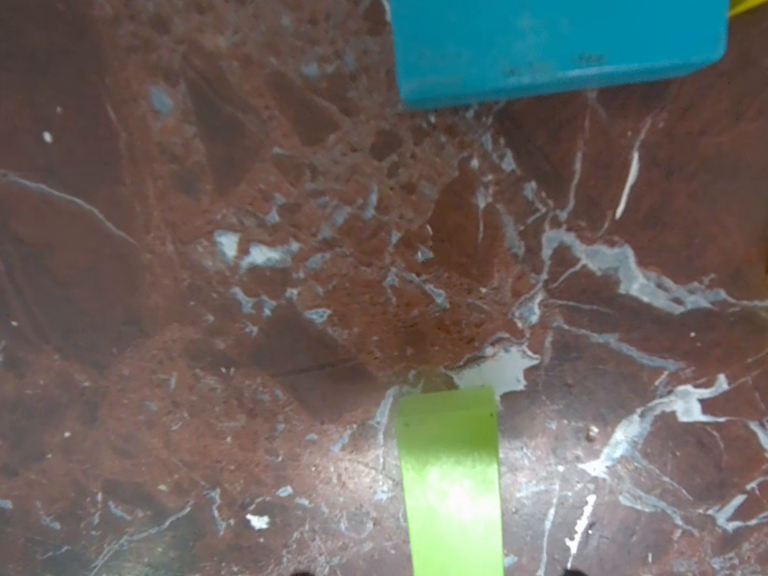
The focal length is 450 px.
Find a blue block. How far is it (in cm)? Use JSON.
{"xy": [513, 20], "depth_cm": 8.0}
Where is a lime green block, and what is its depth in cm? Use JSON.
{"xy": [446, 425], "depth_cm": 10.6}
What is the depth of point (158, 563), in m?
0.133
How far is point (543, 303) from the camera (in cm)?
11.0
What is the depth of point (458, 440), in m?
0.107
